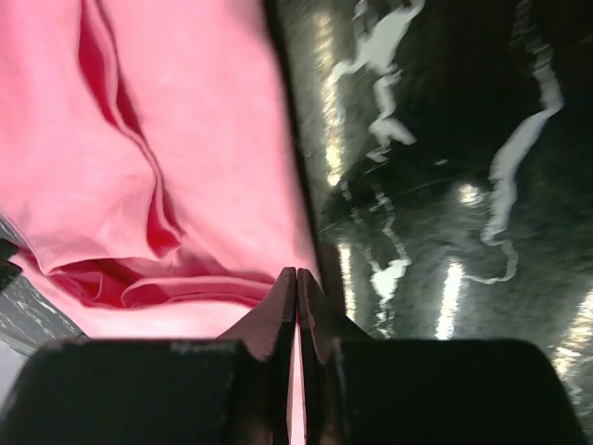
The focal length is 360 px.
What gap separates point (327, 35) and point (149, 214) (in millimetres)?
119

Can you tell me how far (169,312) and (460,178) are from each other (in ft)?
0.565

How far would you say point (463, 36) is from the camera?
92 mm

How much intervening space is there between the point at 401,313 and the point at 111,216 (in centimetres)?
15.3

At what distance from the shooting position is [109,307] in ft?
0.733

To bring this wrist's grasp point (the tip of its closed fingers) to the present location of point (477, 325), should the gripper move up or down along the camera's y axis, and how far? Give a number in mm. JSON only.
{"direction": "down", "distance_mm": 24}

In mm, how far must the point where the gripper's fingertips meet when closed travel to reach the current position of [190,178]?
61

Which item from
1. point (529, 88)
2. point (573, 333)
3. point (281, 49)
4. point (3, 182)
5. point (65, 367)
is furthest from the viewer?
point (3, 182)

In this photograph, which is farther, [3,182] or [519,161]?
[3,182]

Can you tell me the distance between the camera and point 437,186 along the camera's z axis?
122mm

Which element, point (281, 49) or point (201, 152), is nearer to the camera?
point (281, 49)

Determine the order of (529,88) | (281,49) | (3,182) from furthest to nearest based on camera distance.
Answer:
(3,182), (281,49), (529,88)

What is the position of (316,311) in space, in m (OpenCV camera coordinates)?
(0.004, 0.022, 0.096)

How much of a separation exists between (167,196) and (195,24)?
80 mm

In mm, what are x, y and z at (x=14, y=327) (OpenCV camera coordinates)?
(-476, 169, 597)

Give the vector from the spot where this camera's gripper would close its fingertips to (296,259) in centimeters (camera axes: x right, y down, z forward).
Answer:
(0.0, -0.5, 1.5)

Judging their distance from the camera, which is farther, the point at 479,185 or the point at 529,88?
the point at 479,185

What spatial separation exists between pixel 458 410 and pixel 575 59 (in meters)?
0.094

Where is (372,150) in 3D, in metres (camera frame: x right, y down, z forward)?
(0.024, -0.026, 0.123)

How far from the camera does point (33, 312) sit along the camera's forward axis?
1.557ft

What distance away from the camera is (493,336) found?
0.511 feet

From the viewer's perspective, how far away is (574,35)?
8.3cm

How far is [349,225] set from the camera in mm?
149

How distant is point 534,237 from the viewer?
11.9cm

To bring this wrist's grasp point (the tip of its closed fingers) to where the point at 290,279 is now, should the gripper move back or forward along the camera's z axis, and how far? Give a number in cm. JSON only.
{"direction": "back", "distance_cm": 2.3}

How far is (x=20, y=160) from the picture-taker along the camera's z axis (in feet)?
0.607

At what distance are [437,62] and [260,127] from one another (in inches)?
2.41
